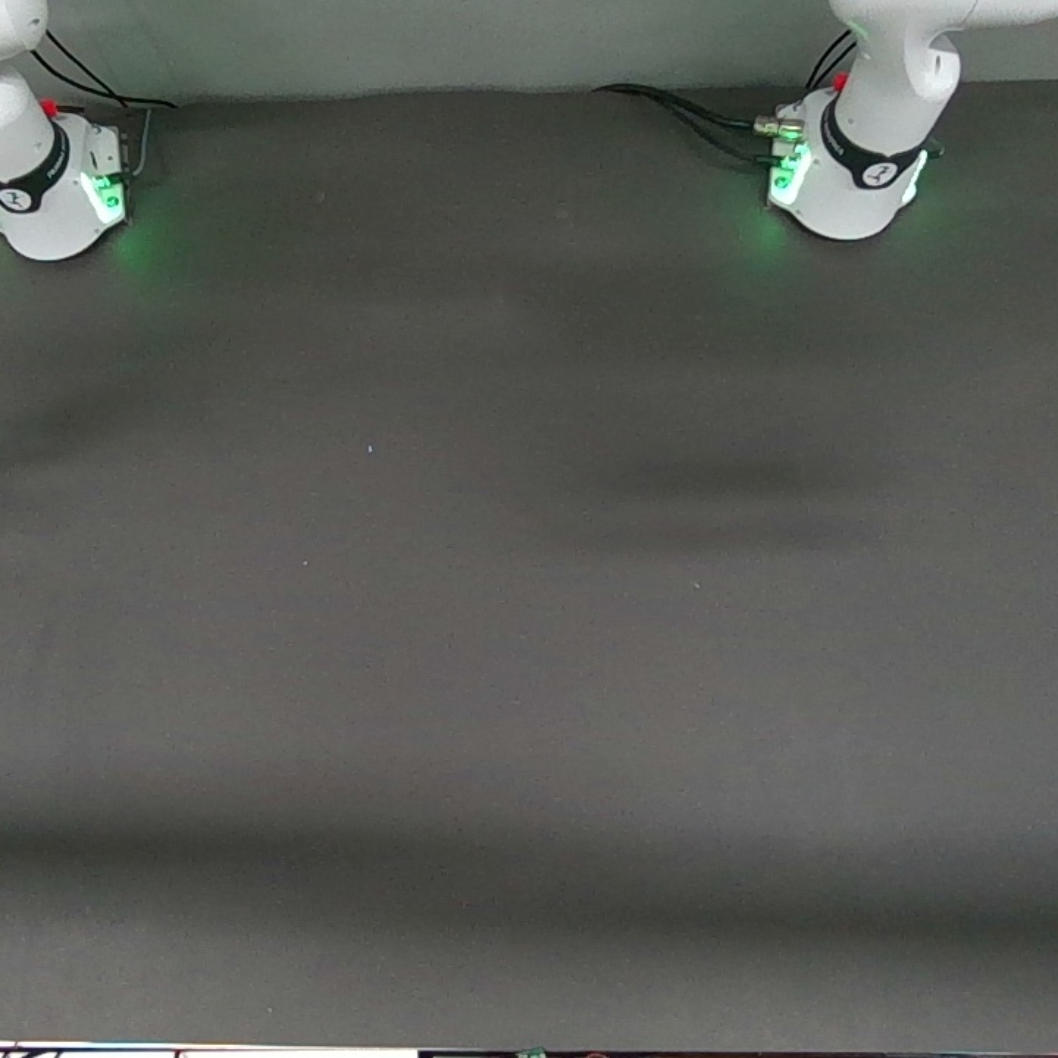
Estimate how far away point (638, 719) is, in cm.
102.9
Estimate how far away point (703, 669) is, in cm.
104.1
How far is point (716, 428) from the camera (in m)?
1.143
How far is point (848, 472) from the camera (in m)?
1.114
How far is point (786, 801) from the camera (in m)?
0.990
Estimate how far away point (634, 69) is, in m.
1.315
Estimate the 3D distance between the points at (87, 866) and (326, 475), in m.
0.499
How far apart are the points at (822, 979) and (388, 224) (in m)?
0.998
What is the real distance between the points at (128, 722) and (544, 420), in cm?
59.0
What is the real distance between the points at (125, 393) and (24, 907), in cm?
59.7
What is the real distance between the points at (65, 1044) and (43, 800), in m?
0.237
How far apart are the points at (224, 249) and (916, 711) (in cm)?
99.7
